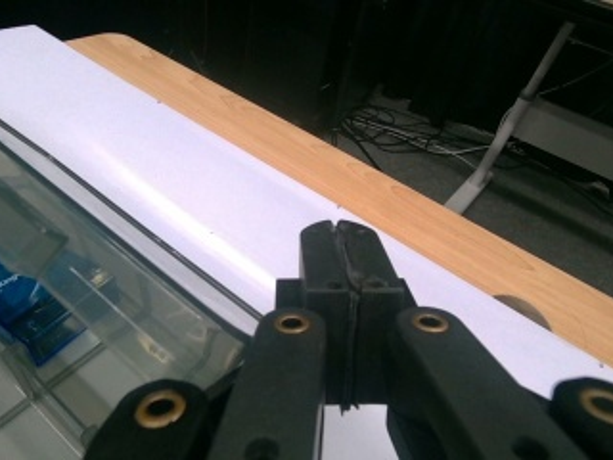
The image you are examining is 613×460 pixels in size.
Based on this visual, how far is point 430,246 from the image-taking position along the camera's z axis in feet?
1.126

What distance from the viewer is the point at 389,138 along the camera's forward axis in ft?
5.870

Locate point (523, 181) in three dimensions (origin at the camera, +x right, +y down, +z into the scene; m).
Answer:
(0.905, -0.204, 1.747)

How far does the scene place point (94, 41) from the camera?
0.488m

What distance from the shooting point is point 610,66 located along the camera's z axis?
4.789 ft

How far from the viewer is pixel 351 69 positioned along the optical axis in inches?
55.26

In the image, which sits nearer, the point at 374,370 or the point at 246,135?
the point at 374,370

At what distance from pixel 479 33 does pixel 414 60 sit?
0.291 metres

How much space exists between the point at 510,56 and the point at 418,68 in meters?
0.382

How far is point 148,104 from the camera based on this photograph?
0.378 meters

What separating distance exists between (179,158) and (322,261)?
0.888ft

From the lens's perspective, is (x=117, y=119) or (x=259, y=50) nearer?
(x=117, y=119)

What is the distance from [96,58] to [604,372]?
0.543 meters

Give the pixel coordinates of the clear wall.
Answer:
[16, 296]

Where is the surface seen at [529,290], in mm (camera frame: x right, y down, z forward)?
(175, 47, 329)

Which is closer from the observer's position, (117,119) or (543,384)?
(543,384)

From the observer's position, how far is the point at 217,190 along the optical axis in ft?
1.019

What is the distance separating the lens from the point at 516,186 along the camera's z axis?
67.03 inches
